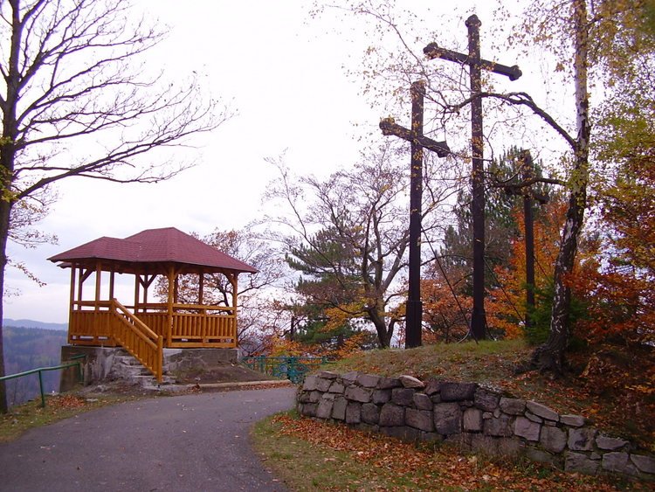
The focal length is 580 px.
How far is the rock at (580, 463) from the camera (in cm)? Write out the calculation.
Opposite edges: (564, 461), (599, 465)
Real size: about 37.6 cm
Size in pixels = sqrt((599 - 564)^2 + (465 - 461)^2) = 35 px
Distance from the camera = focal length * real size / size in pixels = 580 * 37.6 / 35 = 623.1 cm
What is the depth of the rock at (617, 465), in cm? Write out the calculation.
Opposite edges: (601, 464), (637, 469)
Real size: about 37.0 cm
Size in pixels = sqrt((637 - 601)^2 + (469 - 464)^2) = 36 px
Distance from the camera = focal length * real size / size in pixels = 580 * 37.0 / 36 = 596.1 cm
